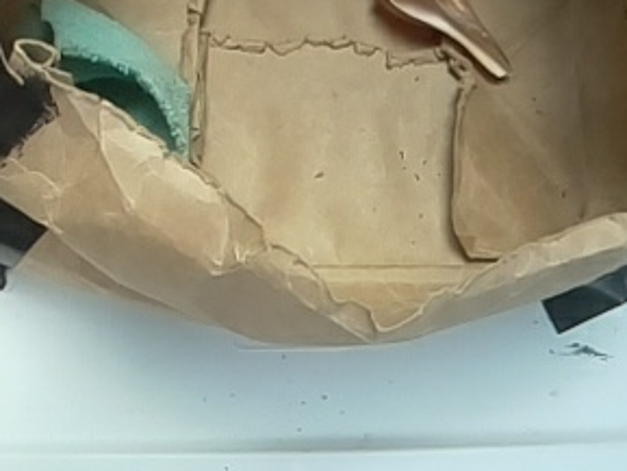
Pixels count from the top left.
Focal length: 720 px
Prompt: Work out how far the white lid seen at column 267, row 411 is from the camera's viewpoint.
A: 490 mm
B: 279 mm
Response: B

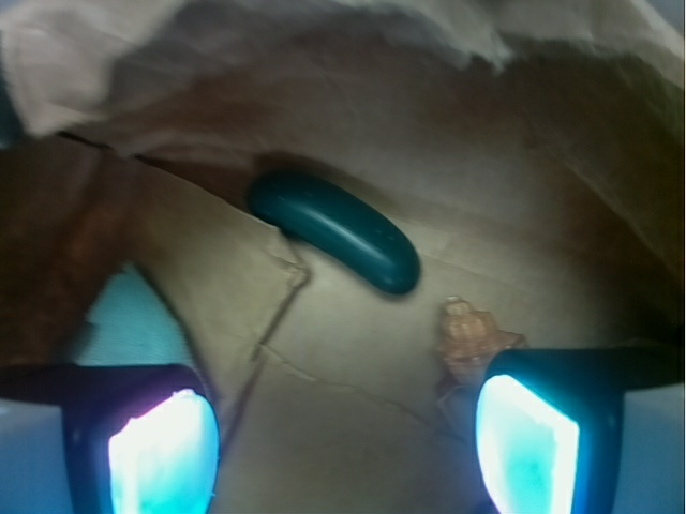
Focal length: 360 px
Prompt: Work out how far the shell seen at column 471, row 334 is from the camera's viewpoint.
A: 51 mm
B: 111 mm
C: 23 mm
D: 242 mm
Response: B

